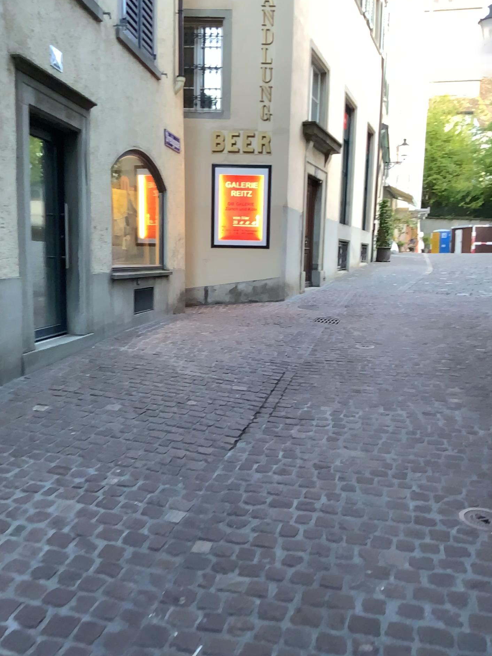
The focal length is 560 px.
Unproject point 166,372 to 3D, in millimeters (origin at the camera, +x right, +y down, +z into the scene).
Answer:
(-686, 383, 4822)

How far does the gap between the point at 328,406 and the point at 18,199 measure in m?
2.79

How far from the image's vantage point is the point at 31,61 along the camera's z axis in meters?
4.21

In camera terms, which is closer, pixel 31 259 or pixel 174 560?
pixel 174 560

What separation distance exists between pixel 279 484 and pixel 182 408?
1.29m

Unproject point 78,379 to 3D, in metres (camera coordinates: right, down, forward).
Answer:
(-1.34, 0.42, 4.44)

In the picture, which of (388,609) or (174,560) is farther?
(174,560)

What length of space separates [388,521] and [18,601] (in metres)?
1.54

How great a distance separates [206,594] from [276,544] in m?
0.42

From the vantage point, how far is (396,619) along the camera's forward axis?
6.10 ft

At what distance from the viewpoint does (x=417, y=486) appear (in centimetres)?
282

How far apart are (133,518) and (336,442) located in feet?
4.64

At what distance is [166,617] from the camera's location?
1893mm

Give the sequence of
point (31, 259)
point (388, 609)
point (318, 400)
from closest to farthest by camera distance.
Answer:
point (388, 609), point (318, 400), point (31, 259)

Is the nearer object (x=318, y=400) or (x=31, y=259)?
(x=318, y=400)

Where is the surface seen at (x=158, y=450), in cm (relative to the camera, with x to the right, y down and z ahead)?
(-51, 71, 324)

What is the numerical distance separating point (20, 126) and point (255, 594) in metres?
3.69

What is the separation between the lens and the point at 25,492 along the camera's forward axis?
2629 mm

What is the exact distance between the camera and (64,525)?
2.39 m

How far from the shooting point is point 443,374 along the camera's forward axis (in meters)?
4.86

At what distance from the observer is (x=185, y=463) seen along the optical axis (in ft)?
10.2

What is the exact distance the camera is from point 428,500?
268cm

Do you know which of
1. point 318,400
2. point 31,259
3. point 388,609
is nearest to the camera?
point 388,609
